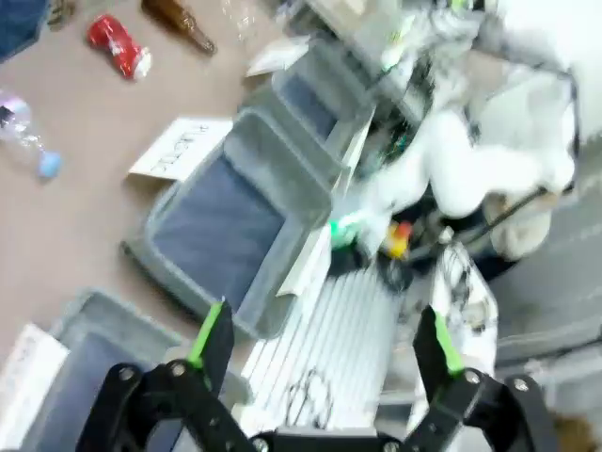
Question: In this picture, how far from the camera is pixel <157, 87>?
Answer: 480 mm

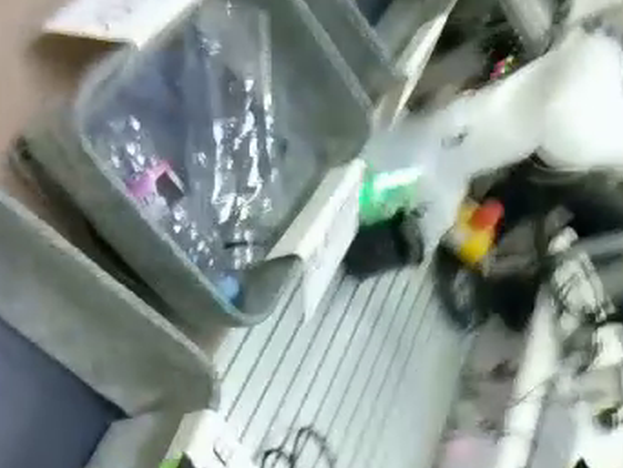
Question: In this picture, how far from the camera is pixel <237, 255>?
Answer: 555 mm

